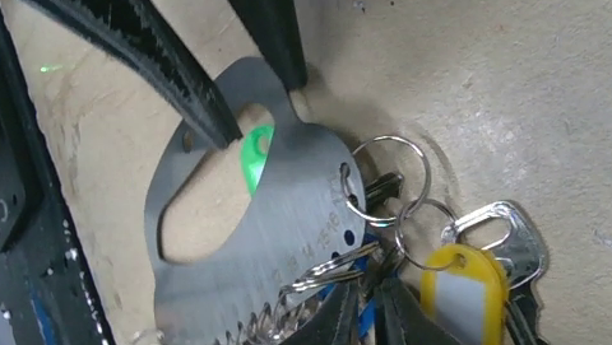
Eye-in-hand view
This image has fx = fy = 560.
Along the viewing direction, how far away is point (9, 148)? Use mm. No need to be exact.
=> 334 mm
Estimate the real-world distance between point (412, 211) and point (531, 175). Use mm. No need to be exact.
=> 35 mm
Is point (412, 211) farther from the camera than point (29, 17), or is it the other way around?
=> point (29, 17)
I want to know how far point (55, 64) is from the camera. Use mm. No need to be exact.
=> 309 mm
